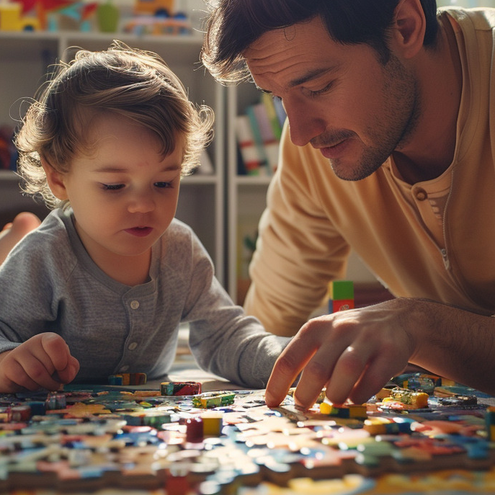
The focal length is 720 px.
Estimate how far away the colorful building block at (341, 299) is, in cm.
136.8
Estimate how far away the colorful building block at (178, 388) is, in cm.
107.4
